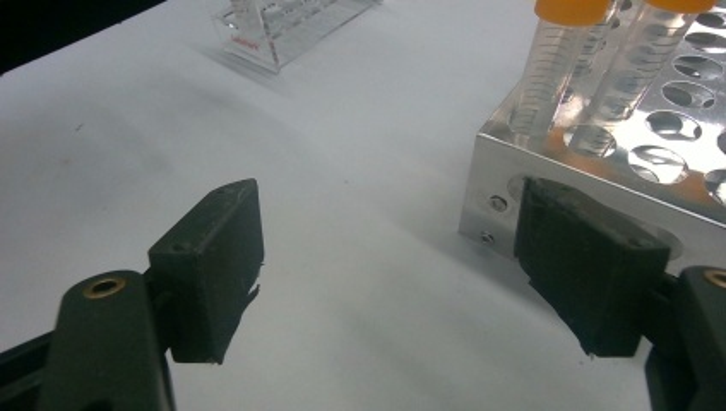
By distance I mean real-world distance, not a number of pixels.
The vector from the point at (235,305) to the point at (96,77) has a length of 373 millimeters.
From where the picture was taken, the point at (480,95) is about 283 millimeters away.
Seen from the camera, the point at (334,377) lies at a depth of 168 millimeters.
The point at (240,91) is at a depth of 313 millimeters.
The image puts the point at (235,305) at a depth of 81 millimeters.
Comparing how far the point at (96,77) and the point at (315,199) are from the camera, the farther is the point at (96,77).
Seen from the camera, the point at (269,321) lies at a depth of 187 millimeters.
